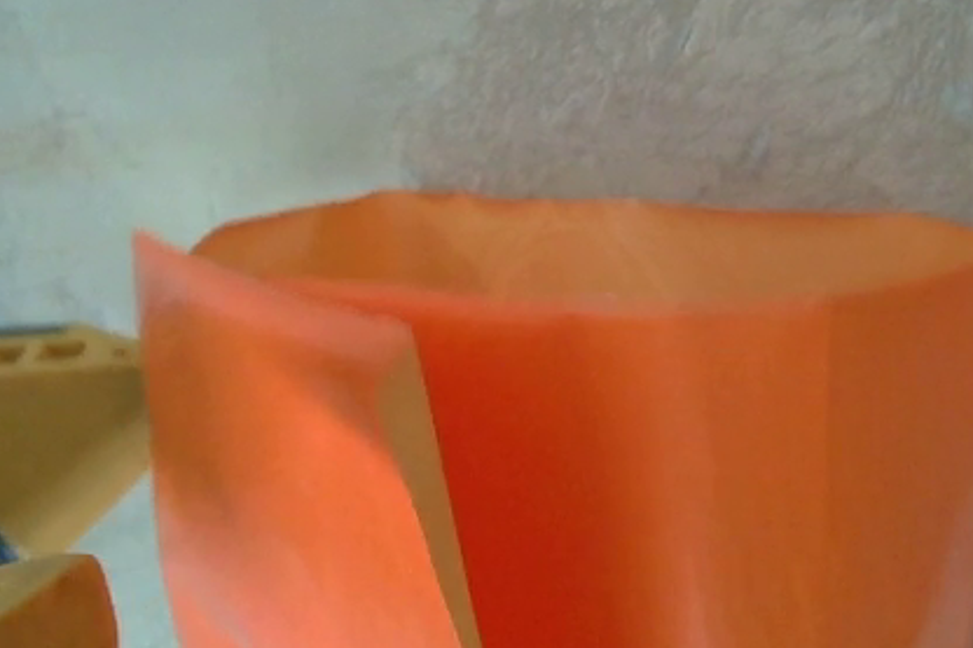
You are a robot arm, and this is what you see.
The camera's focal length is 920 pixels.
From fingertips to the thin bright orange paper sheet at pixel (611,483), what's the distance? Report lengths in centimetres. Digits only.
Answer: 1.3
